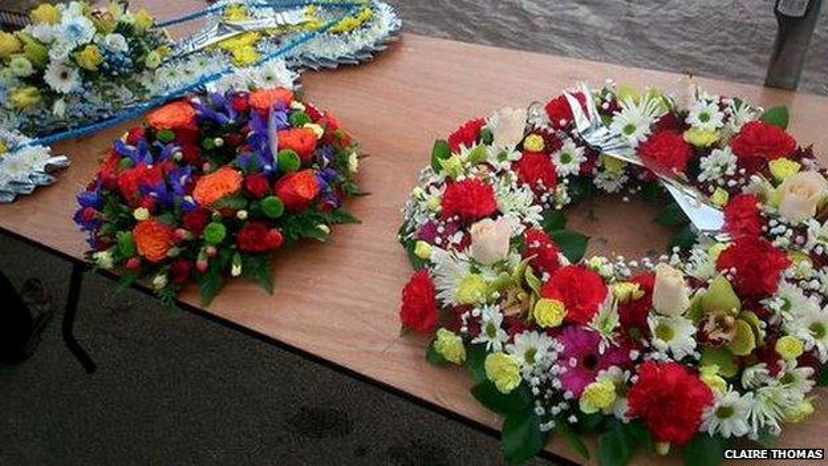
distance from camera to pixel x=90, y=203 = 1.253 m
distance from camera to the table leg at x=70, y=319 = 1.558 m
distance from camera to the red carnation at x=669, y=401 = 0.985 m
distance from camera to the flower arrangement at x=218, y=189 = 1.209 m
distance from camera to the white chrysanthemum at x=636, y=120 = 1.257 m
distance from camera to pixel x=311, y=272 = 1.222 m
